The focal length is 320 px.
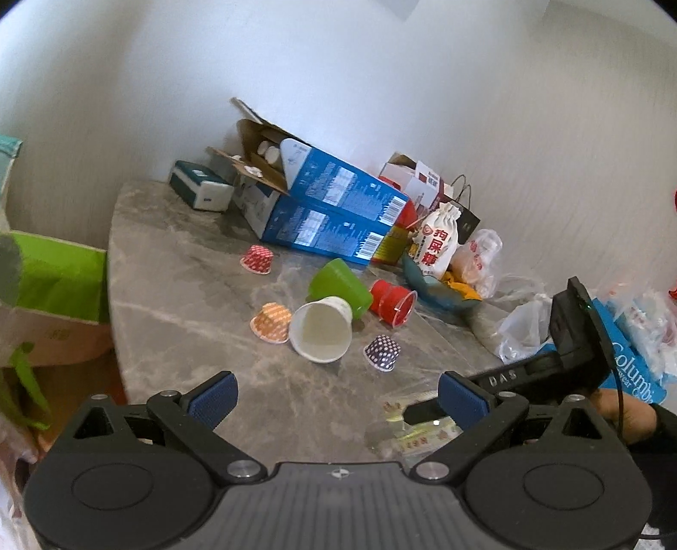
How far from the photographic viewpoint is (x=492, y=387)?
0.654ft

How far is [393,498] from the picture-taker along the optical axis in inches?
1.87

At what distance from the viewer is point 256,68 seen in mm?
622

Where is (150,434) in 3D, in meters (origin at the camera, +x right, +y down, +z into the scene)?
(-0.059, 0.048, 0.078)

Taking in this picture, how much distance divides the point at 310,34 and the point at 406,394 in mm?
815

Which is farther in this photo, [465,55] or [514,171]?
[514,171]

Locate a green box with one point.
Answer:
[50, 276]

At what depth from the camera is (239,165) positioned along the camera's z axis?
57.0cm

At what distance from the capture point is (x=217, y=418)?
10.9 cm

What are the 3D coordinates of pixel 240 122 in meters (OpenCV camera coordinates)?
(-0.232, -0.370, 0.681)

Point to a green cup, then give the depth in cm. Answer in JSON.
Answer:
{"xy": [342, 287], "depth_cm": 47.3}

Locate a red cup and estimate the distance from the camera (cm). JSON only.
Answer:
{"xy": [393, 300], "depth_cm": 53.9}

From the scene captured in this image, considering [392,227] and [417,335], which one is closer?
[417,335]

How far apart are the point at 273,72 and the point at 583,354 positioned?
0.799 meters

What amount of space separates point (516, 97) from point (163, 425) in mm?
1530

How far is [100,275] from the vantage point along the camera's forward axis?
0.368 m

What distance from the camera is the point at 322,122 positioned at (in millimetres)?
814

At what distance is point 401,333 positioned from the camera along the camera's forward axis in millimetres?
563

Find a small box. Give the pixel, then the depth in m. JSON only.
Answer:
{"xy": [200, 190], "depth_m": 0.583}

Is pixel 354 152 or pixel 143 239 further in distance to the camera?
pixel 354 152

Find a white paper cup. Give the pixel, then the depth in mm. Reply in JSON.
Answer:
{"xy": [322, 330], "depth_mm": 360}

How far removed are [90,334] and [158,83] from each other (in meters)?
0.527
